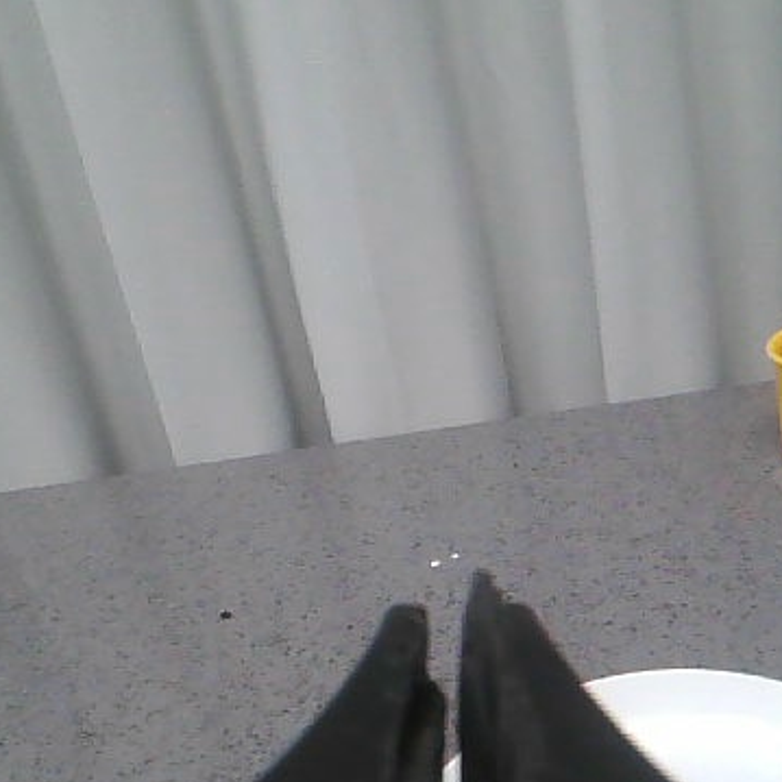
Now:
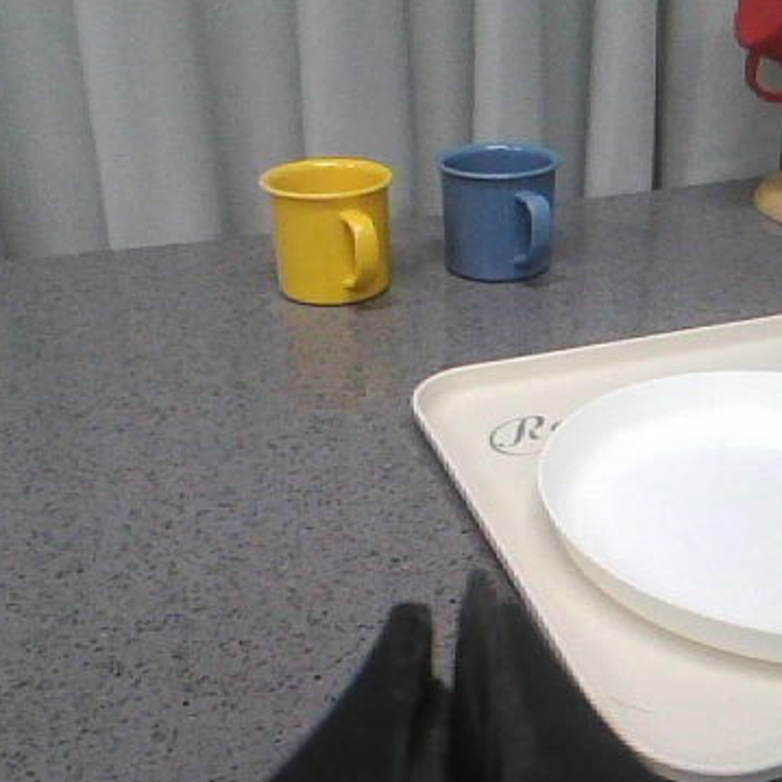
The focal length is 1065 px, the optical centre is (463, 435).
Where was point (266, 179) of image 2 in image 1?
[772, 345]
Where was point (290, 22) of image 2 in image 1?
out of view
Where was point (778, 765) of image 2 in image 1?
out of view
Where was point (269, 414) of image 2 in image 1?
out of view
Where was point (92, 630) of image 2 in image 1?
out of view
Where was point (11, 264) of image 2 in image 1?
[520, 420]
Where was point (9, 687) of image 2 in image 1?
out of view
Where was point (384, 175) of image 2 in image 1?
out of view
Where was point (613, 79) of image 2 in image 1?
out of view
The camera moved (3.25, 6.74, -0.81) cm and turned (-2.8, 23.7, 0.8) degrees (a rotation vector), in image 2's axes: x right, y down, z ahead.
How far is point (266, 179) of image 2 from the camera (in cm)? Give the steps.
In image 1: (772, 345)
Lens distortion: small
With the camera's turn undone = (772, 345) rotated by (2.8, -23.7, -0.8) degrees = (321, 294)
Disparity in y = 294 − 179 = 115 px
Pixels from centre = 294 − 435 = -141 px
Depth = (focal length × move down − pixels from centre × move ahead) ÷ disparity = (1065 × 6.74 − (-141) × (-0.81)) ÷ 115 = (7178.1 − 114.21) ÷ 115 = 7063.89 ÷ 115 = 61.4 cm
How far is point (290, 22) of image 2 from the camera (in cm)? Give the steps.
In image 1: out of view, so can't triangulate
Depth ≈ 70.0 cm
